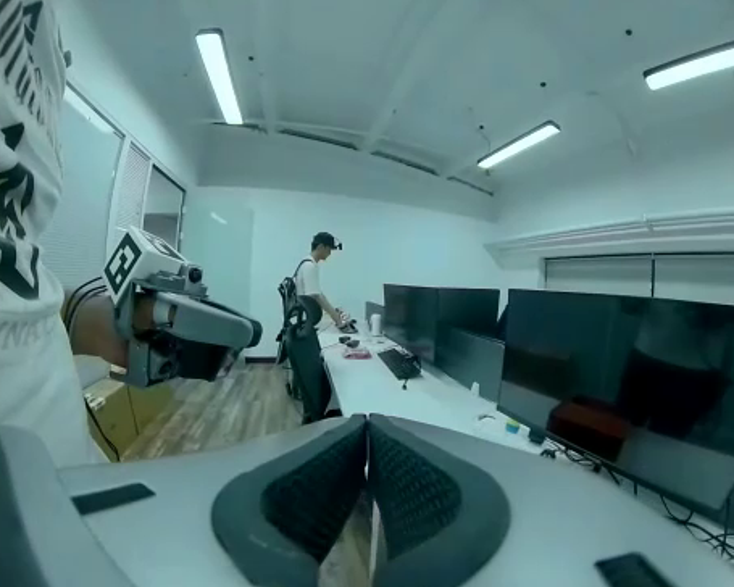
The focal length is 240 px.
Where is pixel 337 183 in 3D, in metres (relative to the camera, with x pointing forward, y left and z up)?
(3.553, 0.445, 1.705)

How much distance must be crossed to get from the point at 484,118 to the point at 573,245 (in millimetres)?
2260

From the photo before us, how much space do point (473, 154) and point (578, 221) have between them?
1923 millimetres

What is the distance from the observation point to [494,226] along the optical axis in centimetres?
443.4

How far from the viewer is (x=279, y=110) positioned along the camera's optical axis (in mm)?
2924

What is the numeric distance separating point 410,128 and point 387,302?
2960mm

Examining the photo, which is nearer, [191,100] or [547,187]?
[191,100]

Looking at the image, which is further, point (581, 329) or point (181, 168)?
point (181, 168)

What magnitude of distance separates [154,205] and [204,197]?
88.3cm

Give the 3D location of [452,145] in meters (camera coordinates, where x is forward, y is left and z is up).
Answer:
(3.454, -1.371, 2.370)

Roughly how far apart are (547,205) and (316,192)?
3671 mm

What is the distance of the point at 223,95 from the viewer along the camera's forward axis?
168.2 centimetres

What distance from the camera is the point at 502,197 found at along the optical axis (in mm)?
4212

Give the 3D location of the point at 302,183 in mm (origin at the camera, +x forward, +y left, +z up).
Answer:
(3393, 960, 1652)

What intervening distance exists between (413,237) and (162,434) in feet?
13.045

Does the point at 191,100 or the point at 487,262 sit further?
the point at 487,262

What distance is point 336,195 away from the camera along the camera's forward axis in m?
3.537

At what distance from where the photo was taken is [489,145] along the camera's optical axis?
3.254m

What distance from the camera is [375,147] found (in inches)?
145.32

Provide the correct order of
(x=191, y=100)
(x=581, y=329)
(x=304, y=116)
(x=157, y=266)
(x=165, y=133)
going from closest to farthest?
(x=157, y=266) → (x=581, y=329) → (x=165, y=133) → (x=191, y=100) → (x=304, y=116)

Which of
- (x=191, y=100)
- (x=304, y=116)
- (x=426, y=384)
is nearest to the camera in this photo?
(x=426, y=384)

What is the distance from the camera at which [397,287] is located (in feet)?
5.050

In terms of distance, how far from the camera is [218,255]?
3.033m
